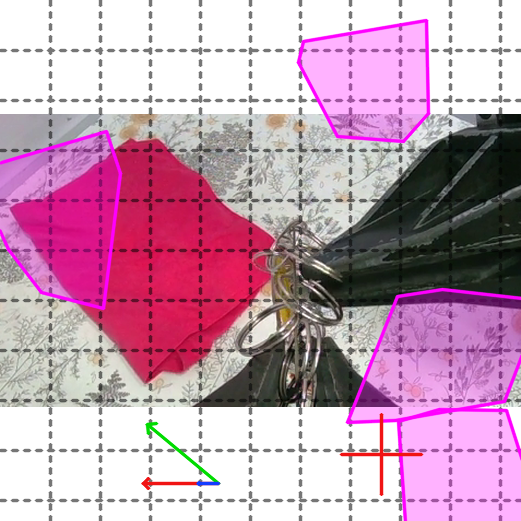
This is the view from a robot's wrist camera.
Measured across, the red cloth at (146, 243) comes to 8.6 inches.
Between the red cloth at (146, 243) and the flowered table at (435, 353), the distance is 14.8 inches.
